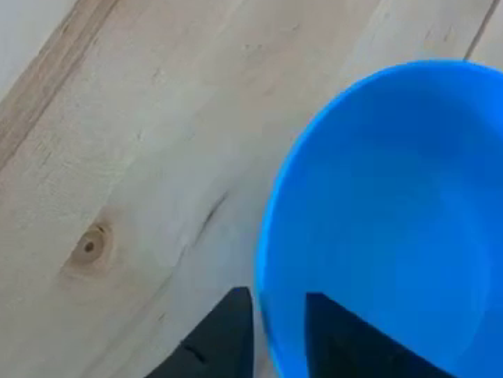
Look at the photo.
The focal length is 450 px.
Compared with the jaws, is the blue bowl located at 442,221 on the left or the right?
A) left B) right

B

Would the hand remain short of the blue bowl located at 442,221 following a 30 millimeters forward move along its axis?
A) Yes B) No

A

